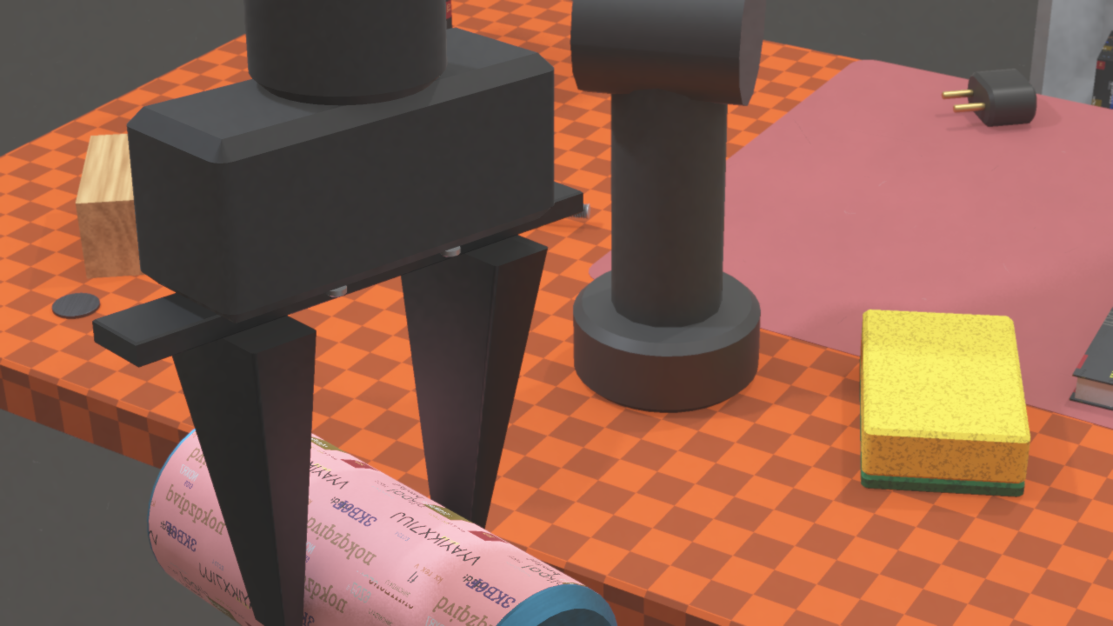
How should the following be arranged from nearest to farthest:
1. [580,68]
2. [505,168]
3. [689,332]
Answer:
[505,168] → [580,68] → [689,332]

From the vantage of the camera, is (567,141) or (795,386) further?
(567,141)

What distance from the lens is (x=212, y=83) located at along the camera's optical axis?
1.185m

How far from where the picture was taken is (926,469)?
796 millimetres

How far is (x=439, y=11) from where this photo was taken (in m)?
0.437

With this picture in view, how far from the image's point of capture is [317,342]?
0.915 metres

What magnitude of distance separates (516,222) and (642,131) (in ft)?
1.116

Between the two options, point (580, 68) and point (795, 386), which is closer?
point (580, 68)

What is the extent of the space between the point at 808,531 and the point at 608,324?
135 mm

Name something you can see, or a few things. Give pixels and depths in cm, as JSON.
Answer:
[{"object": "sponge", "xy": [942, 404], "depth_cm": 80.6}, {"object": "coin", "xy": [76, 305], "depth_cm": 94.5}]

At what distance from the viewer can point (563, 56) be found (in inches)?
47.74

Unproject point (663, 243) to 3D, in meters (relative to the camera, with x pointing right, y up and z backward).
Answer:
(0.045, 0.029, -0.833)

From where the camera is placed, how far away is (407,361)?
2.951 ft

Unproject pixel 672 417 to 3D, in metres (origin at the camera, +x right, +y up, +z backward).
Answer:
(0.050, -0.045, -0.855)

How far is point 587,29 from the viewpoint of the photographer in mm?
787

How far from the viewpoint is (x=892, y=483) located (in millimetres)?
802

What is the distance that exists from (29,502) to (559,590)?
157.6cm

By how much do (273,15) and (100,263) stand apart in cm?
56.9
